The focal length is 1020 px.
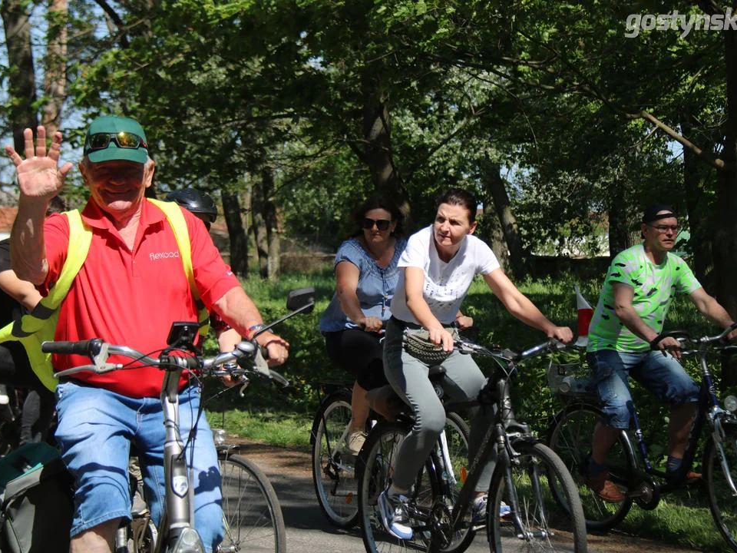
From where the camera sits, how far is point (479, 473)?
491 cm

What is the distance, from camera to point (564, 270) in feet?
80.1

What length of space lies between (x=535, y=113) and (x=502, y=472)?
808cm

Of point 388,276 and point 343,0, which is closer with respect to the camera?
point 388,276

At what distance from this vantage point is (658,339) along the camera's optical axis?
5.92 metres

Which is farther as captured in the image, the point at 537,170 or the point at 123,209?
the point at 537,170

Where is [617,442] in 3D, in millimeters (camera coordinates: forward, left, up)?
(6441, -1580, -1049)

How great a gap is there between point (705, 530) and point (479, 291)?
1357cm

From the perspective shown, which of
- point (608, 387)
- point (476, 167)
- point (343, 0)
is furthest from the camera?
point (476, 167)

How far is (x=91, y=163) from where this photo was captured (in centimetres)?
367

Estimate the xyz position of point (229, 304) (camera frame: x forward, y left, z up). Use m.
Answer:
(3.84, 0.52, -0.11)

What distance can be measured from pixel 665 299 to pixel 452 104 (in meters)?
9.67

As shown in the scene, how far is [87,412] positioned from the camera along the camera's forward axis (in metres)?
3.54

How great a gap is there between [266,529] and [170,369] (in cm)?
98

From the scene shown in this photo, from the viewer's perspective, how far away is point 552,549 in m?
4.34

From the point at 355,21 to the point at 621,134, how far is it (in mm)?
3590

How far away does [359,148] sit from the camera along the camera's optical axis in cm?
1381

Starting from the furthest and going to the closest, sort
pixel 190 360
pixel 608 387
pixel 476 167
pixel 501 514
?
pixel 476 167 → pixel 608 387 → pixel 501 514 → pixel 190 360

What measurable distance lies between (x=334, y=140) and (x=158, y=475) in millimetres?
9834

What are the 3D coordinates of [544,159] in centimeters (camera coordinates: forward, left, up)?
(1281, -222, 148)

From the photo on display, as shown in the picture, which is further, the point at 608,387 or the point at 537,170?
the point at 537,170

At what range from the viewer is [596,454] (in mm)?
6391

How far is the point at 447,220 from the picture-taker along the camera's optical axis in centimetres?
525
